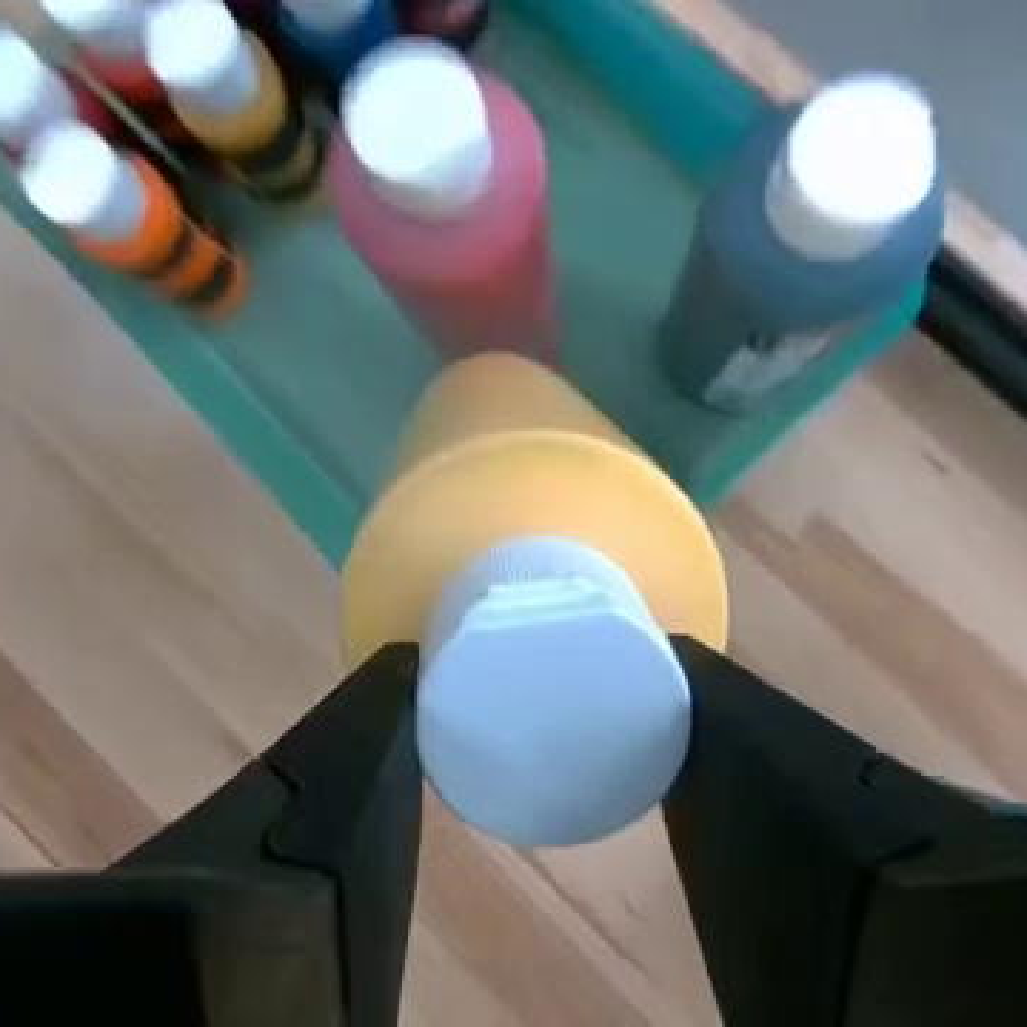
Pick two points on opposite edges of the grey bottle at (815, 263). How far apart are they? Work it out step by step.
Real size ≈ 4.3 cm
Endpoints: (736, 161), (861, 323)
Size in pixels = √((861 − 736)² + (323 − 161)²) = 205 px
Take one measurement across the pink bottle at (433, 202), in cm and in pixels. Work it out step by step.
Real size ≈ 4.6 cm
Endpoints: (333, 210), (547, 194)
Size in pixels = √((547 − 333)² + (210 − 194)²) = 215 px
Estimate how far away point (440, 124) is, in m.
0.173
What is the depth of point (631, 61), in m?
0.308
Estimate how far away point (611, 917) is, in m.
0.324
